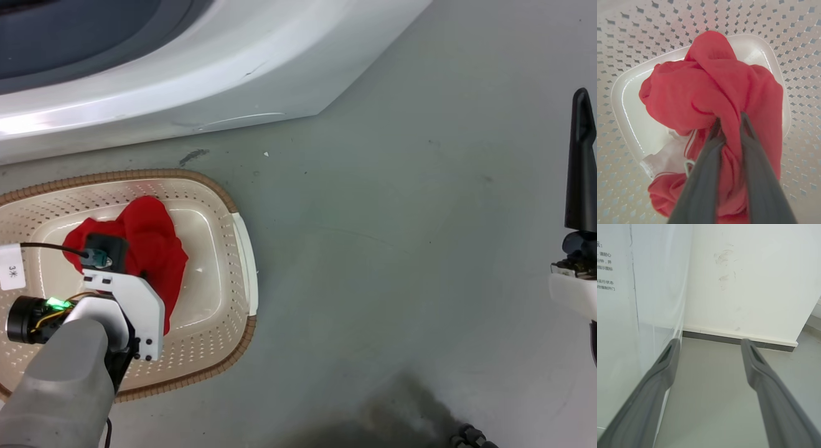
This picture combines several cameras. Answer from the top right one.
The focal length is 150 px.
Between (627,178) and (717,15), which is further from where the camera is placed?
(627,178)

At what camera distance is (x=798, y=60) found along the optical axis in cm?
19.0

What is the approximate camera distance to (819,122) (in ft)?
0.61

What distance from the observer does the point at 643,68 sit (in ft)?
0.77

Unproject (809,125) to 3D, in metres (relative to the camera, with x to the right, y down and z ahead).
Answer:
(0.146, 0.021, 0.205)

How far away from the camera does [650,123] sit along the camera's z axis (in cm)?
26.3

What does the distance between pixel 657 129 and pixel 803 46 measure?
9.61 inches

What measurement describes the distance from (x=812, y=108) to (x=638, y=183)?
261 millimetres

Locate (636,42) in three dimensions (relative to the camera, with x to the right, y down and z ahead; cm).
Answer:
(-7.7, -7.4, 17.5)

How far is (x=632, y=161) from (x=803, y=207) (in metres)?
0.23

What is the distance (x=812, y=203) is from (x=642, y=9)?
24.4cm

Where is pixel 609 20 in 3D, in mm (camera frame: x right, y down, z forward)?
(-80, -74, 134)

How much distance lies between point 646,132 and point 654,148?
0.03m

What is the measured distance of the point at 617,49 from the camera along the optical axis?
0.18m

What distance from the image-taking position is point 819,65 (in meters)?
0.16

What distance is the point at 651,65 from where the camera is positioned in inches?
9.12

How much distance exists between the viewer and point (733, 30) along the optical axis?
0.641 ft

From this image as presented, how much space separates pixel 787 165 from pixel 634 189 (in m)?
0.21

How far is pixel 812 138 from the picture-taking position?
0.20m
